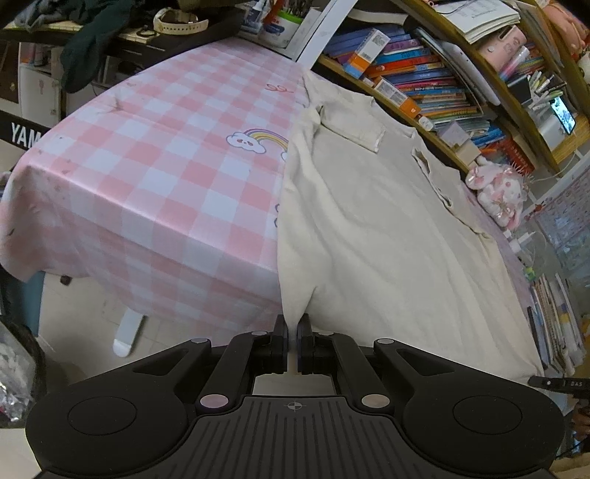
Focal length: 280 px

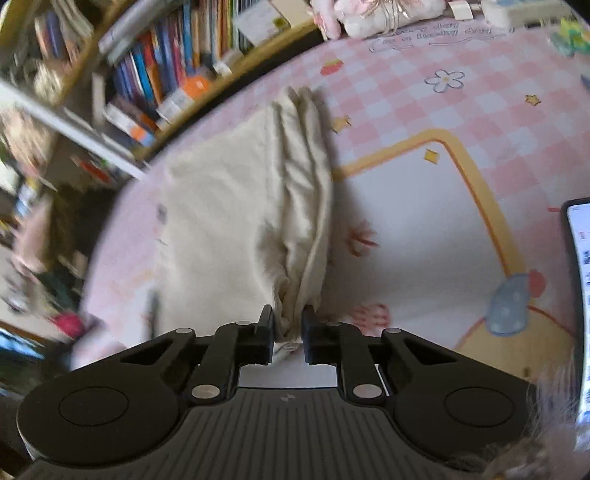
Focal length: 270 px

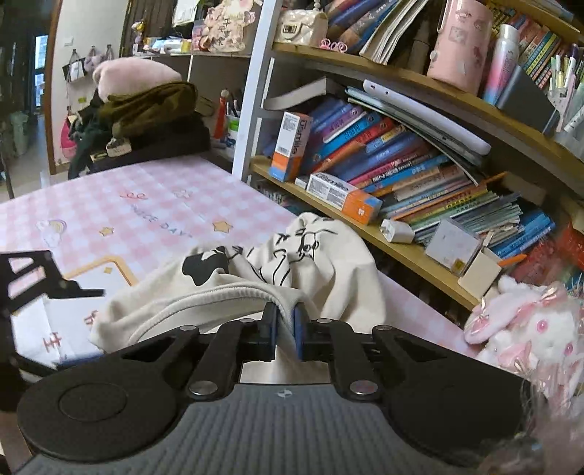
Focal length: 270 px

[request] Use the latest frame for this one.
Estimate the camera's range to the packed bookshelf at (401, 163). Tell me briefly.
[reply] The packed bookshelf at (401, 163) sits 44.6 cm from the camera.
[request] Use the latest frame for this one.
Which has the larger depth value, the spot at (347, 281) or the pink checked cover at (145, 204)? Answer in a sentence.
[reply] Of the spot at (347, 281) and the pink checked cover at (145, 204), the one sitting further away is the pink checked cover at (145, 204).
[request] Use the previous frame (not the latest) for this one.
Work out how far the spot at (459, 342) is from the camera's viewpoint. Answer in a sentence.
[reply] Looking through the camera, the spot at (459, 342) is about 13.1 cm away.
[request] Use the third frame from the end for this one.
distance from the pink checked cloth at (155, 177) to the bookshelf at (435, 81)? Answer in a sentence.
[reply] Going straight from the pink checked cloth at (155, 177) to the bookshelf at (435, 81) covers 76.0 cm.
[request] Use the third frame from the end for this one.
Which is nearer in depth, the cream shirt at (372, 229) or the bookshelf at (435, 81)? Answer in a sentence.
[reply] Of the cream shirt at (372, 229) and the bookshelf at (435, 81), the shallower in depth is the cream shirt.
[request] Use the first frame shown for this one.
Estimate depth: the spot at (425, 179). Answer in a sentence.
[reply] In camera coordinates, the spot at (425, 179) has a depth of 47.6 cm.
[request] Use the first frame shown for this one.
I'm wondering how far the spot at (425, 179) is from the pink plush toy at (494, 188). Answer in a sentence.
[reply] distance from the pink plush toy at (494, 188) to the spot at (425, 179) is roughly 38.6 cm
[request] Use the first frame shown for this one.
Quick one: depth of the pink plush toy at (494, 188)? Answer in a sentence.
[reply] By my estimate, the pink plush toy at (494, 188) is 65.0 cm from the camera.
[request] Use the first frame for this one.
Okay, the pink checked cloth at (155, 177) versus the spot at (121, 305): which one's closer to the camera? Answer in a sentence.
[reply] Between the pink checked cloth at (155, 177) and the spot at (121, 305), the one closer to the camera is the pink checked cloth at (155, 177).
